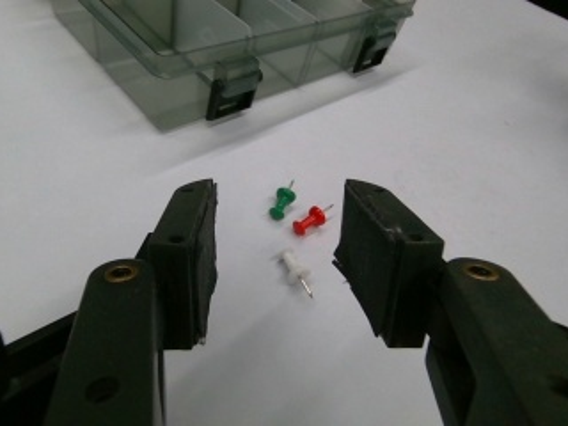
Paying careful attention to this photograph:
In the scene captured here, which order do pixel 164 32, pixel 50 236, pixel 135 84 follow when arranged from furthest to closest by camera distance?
pixel 164 32
pixel 135 84
pixel 50 236

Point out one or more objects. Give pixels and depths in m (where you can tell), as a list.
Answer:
- red pin (309,217): 0.167 m
- white pin (291,267): 0.151 m
- green pin (283,199): 0.170 m
- box (235,39)

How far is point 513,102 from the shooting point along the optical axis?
0.983ft

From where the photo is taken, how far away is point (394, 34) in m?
0.256

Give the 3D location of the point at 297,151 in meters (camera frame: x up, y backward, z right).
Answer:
(0.032, -0.200, 0.006)

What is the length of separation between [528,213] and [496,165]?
3.6cm

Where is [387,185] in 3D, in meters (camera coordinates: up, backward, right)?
(0.014, -0.202, 0.053)

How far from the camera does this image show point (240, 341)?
13.1 centimetres

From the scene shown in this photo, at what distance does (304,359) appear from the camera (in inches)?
5.25

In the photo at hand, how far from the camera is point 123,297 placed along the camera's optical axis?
0.061 meters

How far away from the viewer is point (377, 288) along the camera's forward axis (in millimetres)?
87

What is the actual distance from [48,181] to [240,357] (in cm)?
10.4

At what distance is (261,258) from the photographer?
0.506 ft

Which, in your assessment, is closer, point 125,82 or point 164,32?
point 125,82

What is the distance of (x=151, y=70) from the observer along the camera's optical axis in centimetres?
15.7

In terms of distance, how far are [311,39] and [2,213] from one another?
16.7 cm

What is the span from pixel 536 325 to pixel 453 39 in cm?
34.9

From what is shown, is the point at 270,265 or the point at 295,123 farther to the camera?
the point at 295,123
